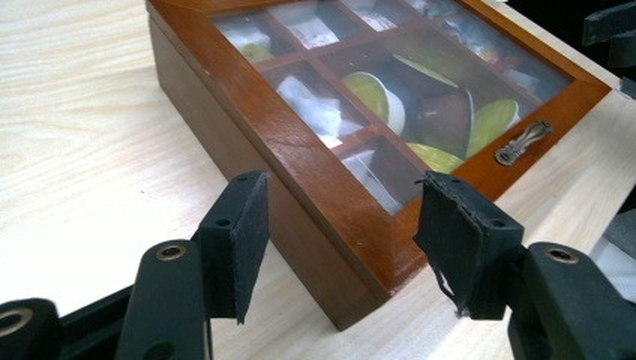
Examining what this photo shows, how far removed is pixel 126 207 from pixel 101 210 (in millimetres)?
11

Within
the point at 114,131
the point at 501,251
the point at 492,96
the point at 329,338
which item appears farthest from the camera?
the point at 492,96

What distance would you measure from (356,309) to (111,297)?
0.096 meters

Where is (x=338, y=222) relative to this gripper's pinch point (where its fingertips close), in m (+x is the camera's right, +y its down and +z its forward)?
(-0.002, 0.009, 0.011)

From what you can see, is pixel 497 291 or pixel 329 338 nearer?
pixel 497 291

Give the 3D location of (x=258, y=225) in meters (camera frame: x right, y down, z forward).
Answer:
(-0.016, 0.013, 0.090)

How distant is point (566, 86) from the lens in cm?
23.8

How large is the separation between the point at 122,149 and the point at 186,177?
4.1cm

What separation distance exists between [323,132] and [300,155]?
1.02 inches

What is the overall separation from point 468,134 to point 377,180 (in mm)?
76

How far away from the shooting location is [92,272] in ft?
0.476

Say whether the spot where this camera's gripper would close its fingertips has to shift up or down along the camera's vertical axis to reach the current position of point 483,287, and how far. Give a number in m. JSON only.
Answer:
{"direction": "down", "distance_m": 0.017}

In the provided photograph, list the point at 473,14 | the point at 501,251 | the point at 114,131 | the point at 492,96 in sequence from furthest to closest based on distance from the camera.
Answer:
the point at 473,14
the point at 492,96
the point at 114,131
the point at 501,251

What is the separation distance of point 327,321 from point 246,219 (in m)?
0.101

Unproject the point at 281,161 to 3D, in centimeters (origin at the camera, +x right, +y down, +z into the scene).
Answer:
(-1.5, -0.8, 13.5)

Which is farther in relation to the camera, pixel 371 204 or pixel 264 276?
pixel 264 276

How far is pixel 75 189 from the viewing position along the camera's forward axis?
0.540 feet

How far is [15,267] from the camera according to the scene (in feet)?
0.456

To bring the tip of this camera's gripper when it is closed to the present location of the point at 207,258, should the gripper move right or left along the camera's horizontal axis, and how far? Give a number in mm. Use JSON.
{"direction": "left", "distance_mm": 34}

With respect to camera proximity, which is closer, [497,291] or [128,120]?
[497,291]

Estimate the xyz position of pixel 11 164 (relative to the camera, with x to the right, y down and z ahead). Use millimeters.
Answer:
(-156, -8, 165)

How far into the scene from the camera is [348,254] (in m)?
0.123

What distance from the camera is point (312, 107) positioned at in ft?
0.554

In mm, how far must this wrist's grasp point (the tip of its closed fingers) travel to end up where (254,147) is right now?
56

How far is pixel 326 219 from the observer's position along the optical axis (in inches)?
4.92

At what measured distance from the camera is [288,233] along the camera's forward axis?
0.155m

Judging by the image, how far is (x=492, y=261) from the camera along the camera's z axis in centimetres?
7.2
